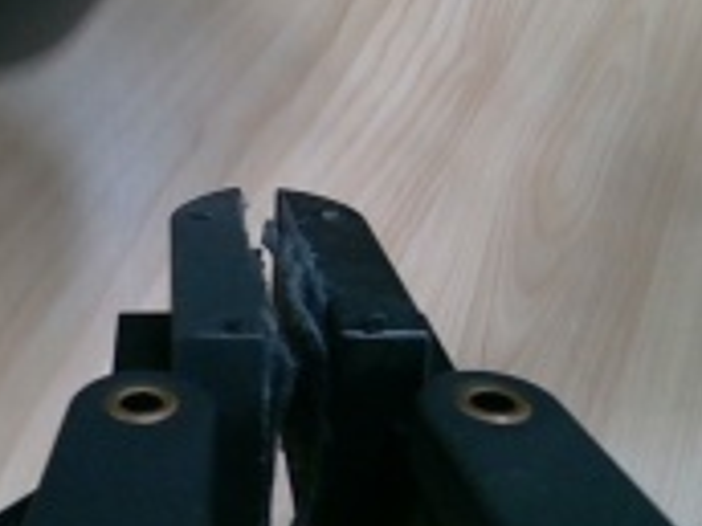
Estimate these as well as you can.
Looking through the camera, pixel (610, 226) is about 38.6 centimetres away.
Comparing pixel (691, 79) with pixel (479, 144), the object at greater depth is pixel (691, 79).
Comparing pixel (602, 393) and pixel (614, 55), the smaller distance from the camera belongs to pixel (602, 393).
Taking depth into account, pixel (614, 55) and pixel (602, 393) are 18.6 centimetres apart.
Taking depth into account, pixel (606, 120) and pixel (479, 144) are 7.7 centimetres apart.
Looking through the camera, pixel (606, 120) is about 42.1 centimetres away.
